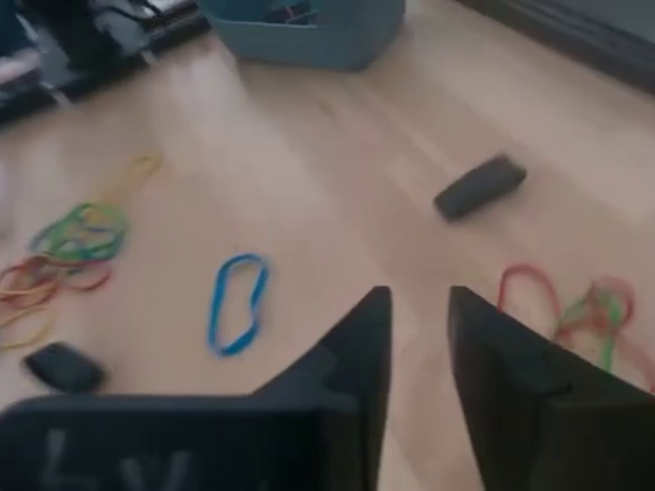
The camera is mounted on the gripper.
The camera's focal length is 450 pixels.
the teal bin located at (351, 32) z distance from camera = 15 inches
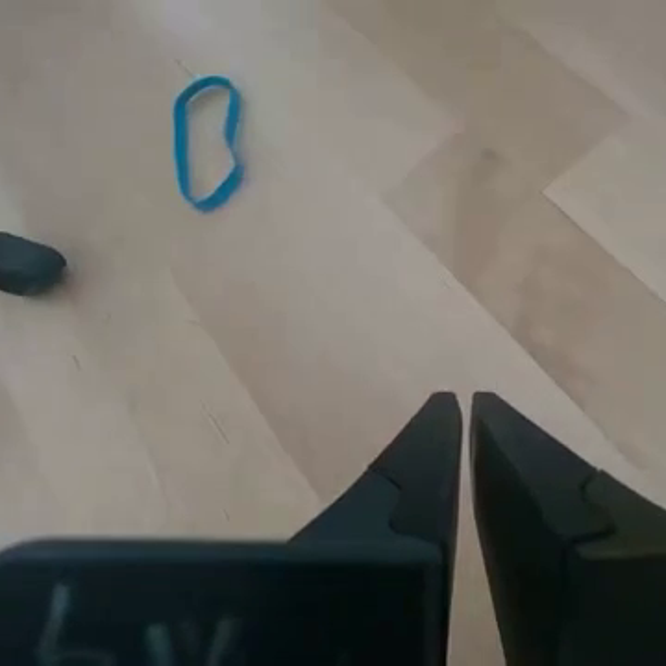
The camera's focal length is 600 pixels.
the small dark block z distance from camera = 11 inches
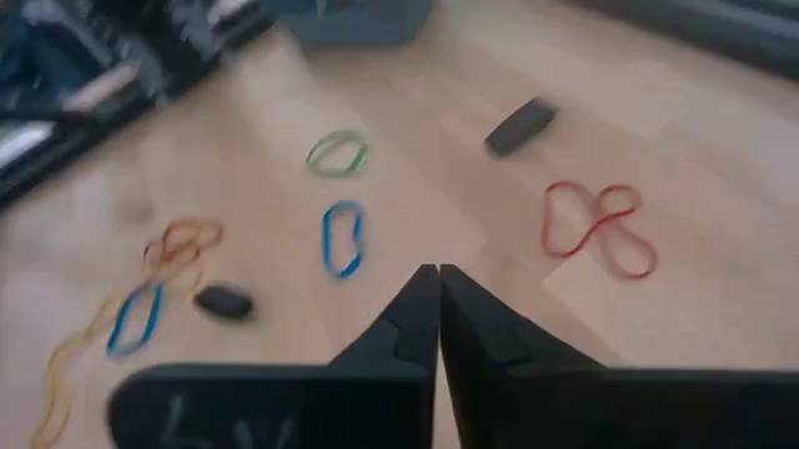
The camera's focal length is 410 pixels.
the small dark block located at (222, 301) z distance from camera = 13 inches
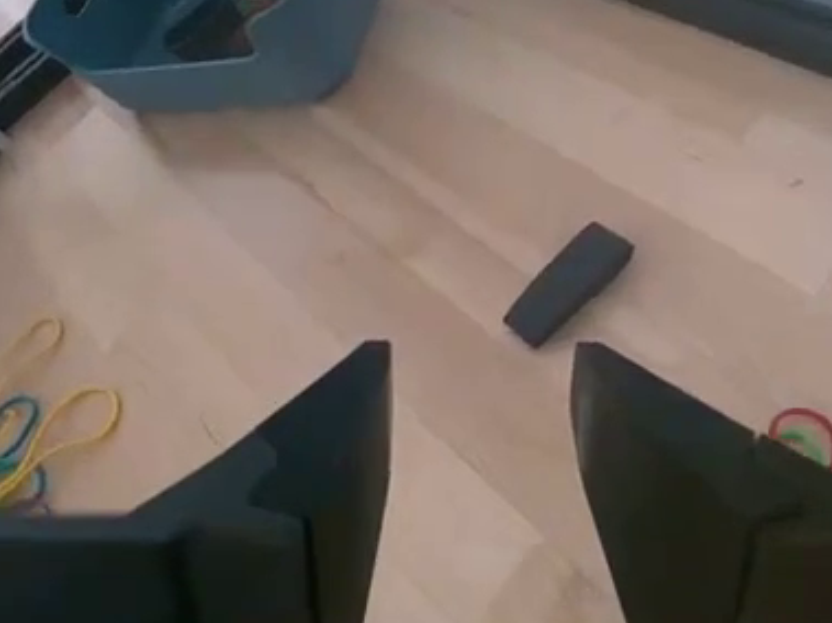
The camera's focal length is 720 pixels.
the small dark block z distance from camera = 12 inches
